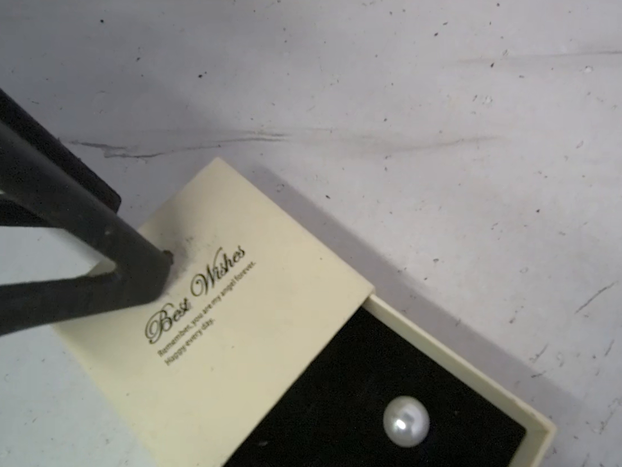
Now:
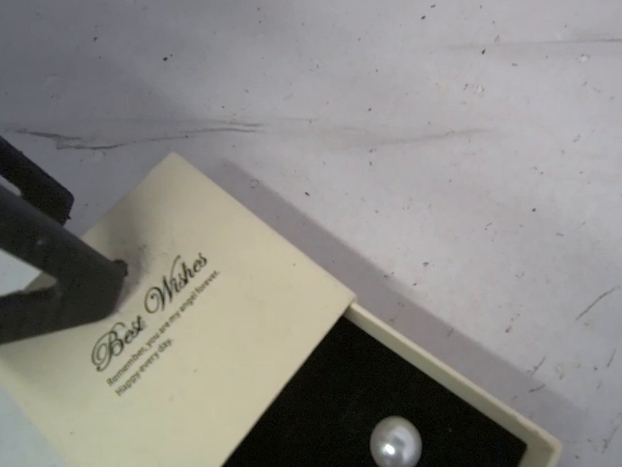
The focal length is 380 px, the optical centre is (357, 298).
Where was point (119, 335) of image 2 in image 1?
[169, 313]
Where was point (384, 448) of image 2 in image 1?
[396, 423]
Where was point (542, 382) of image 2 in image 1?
[543, 369]
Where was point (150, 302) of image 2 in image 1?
[195, 287]
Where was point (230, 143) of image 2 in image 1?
[258, 151]
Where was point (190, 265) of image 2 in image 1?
[230, 256]
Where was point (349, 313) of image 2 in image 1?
[367, 303]
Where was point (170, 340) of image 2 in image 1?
[212, 319]
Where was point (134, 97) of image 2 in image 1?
[172, 111]
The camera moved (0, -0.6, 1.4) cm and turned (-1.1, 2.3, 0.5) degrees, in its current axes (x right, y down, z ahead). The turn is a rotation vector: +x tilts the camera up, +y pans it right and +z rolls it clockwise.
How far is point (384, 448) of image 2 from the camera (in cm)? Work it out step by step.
Same point in image 1: (396, 423)
Lens distortion: small, but non-square pixels can throw off triangulation
Depth by eye ≈ 11.4 cm
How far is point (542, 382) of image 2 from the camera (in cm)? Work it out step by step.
Same point in image 1: (543, 369)
Lens distortion: small
Without the rotation = (543, 369) rotated by (1.1, -2.3, -0.5) degrees = (524, 359)
Disparity in y = 359 − 382 = -23 px
Pixels from centre = 359 − 298 = 61 px
Depth = (focal length × move down − pixels from centre × move ahead) / disparity = (380 × (-0.6) − 61 × 1.4) / (-23) = (-228 − 85.4) / (-23) = -313.4 / (-23) = 13.6 cm
